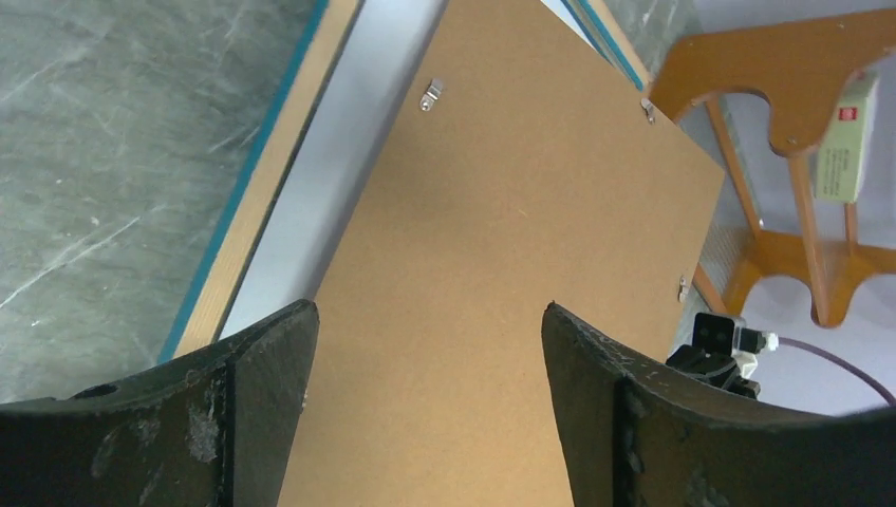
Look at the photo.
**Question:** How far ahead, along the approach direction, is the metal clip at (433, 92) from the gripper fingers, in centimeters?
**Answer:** 17.9

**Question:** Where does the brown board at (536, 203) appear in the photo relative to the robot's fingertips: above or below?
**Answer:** Above.

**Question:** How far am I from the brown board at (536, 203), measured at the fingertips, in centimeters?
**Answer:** 19.6

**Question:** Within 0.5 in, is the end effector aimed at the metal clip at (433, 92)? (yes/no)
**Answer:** No.

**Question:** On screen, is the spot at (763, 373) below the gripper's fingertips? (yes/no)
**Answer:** Yes.

